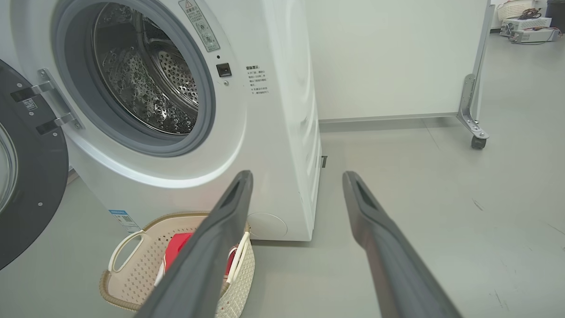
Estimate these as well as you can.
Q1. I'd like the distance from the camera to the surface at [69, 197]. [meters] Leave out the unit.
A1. 1.045

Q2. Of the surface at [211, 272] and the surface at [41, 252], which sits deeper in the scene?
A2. surface at [41, 252]

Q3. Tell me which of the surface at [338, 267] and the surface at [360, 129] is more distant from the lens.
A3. surface at [360, 129]

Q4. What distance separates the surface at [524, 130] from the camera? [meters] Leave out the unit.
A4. 0.900

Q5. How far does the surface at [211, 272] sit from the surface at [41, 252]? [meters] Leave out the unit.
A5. 1.141

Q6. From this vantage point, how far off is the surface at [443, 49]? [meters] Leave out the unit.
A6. 0.851

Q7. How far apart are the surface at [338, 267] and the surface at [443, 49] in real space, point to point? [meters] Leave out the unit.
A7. 0.869

